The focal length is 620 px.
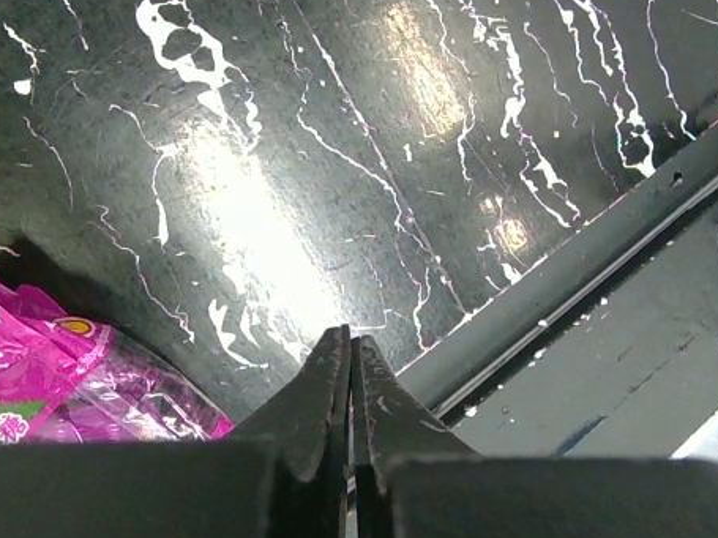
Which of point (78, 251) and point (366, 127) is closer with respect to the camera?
point (78, 251)

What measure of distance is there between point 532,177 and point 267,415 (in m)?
0.262

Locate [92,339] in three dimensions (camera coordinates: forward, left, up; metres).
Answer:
(0.219, 0.095, -0.025)

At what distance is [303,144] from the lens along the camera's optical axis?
0.900 ft

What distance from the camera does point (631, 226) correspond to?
1.173 ft

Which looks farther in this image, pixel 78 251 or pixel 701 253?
pixel 701 253

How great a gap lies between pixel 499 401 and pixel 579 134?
5.87 inches

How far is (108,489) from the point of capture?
3.3 cm

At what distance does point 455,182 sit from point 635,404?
17.9 cm

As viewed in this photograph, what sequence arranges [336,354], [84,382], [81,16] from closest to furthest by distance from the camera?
[336,354] → [84,382] → [81,16]

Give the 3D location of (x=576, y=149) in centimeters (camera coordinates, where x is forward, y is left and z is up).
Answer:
(32.7, -11.6, 6.4)

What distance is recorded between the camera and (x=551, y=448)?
0.345m

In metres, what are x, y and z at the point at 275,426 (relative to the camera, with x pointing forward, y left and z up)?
(0.085, 0.012, -0.022)

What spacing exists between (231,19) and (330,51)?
45mm

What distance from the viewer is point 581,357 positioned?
34.6cm

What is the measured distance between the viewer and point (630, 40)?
32.9 cm

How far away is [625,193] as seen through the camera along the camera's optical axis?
1.126 feet

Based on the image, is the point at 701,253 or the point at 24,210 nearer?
the point at 24,210

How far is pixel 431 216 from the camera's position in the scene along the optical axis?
302mm

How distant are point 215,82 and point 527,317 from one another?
0.204 meters

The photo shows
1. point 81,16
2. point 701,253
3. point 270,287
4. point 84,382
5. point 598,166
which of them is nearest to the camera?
point 84,382

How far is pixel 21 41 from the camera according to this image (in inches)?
9.06

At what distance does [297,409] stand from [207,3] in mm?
212
